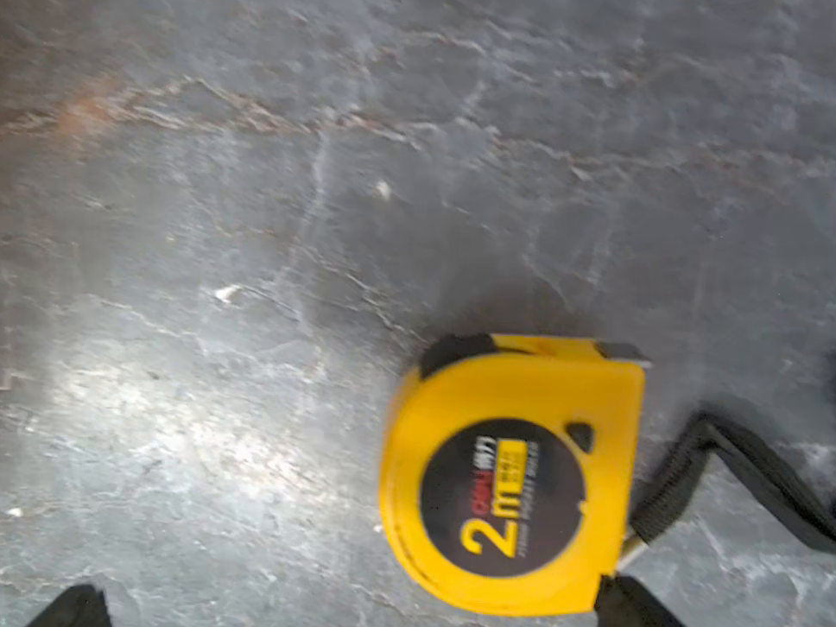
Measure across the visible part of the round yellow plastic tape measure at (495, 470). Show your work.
Actual span ≈ 5.2 cm
Edges: (383, 457), (629, 487)
Span in pixels = √((629 - 383)² + (487 - 457)²) = 248 px
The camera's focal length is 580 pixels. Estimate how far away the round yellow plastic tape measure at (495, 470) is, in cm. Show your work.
Distance = focal length × actual span / span in pixels = 580 × 5.2 / 248 = 12.2 cm
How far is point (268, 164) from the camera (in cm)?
14.4
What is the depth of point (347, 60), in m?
0.137
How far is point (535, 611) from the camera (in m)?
0.132
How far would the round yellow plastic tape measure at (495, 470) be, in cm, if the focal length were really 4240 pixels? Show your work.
Distance = focal length × actual span / span in pixels = 4240 × 5.2 / 248 = 88.9 cm
